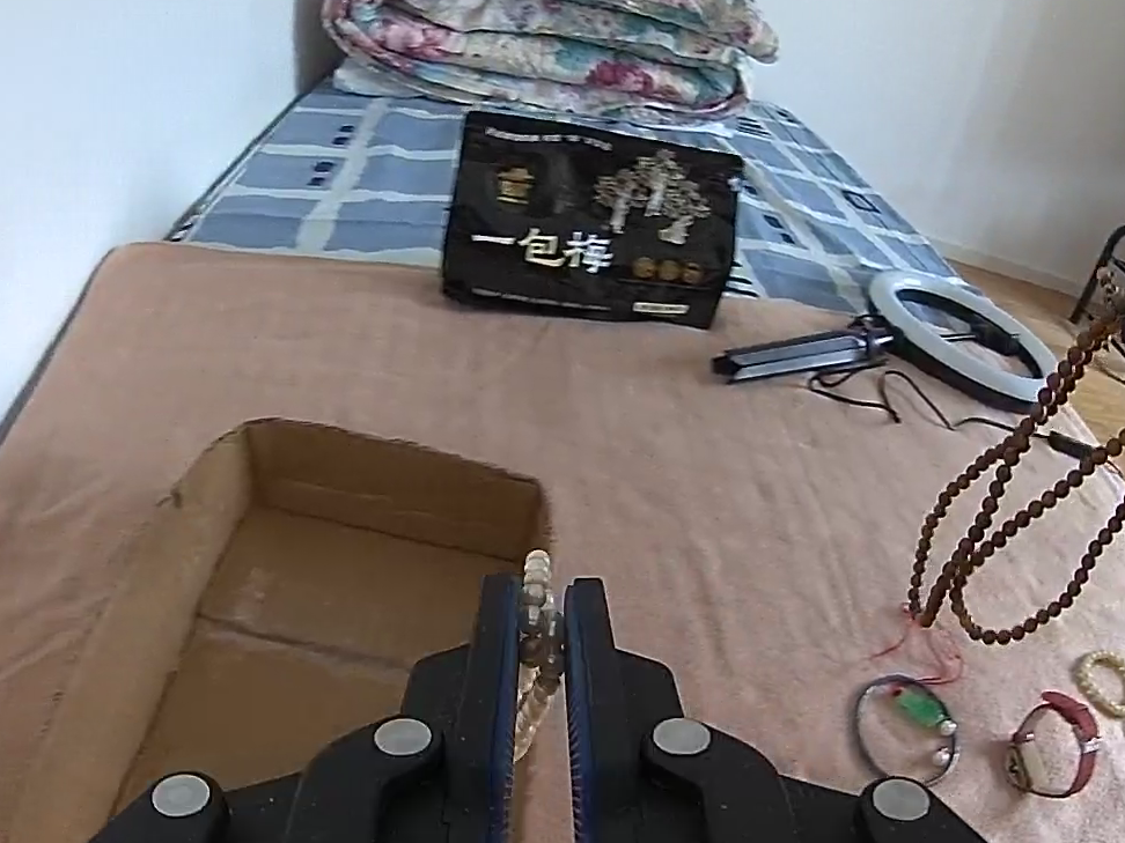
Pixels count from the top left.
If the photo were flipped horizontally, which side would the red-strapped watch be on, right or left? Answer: Left
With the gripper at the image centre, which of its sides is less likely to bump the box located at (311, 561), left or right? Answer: Right
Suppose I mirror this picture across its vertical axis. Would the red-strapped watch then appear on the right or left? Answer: Left
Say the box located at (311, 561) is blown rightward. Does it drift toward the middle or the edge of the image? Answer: The middle
